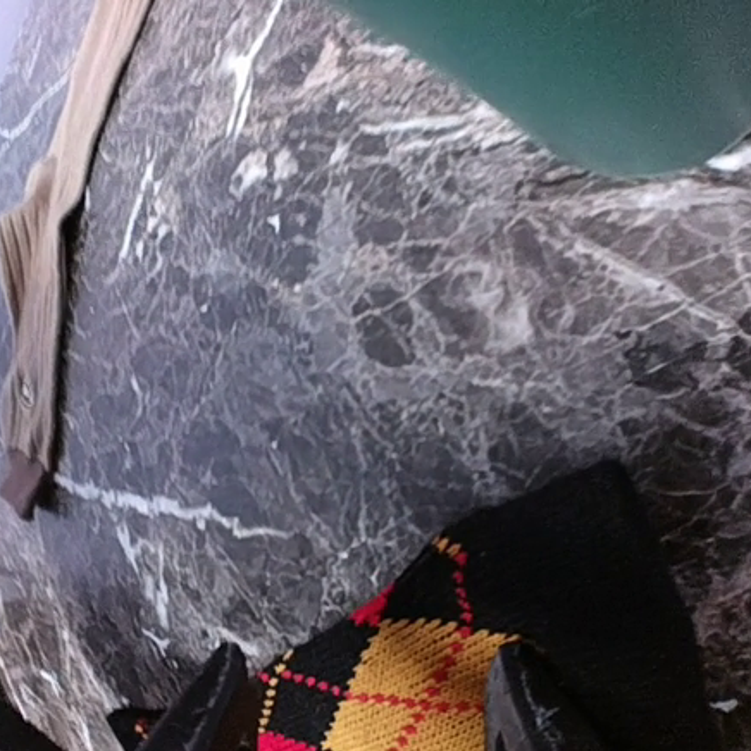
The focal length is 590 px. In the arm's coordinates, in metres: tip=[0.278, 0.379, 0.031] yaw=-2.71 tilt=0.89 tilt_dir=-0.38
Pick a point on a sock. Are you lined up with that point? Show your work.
Sock: at (574, 586)
Spot straight below the gripper: (406, 698)
Gap right in the picture ≈ 0.033 m
Gap up in the picture ≈ 0.023 m
Picture right, in the arm's axes = (cos(yaw), sin(yaw)) = (cos(-2.71), sin(-2.71)) = (-0.908, -0.418)
Picture up, in the arm's axes = (-sin(yaw), cos(yaw)) = (0.418, -0.908)
Move = gap right · picture right + gap up · picture up = 0.033 · (-0.908, -0.418) + 0.023 · (0.418, -0.908) = (-0.020, -0.035) m
Target = tip + move = (0.278, 0.379) + (-0.020, -0.035) = (0.258, 0.344) m
Distance to move = √((-0.020)² + (-0.035)²) = 0.040 m
Lined up (within 0.02 m)? 0.040 ≥ 0.02, so no
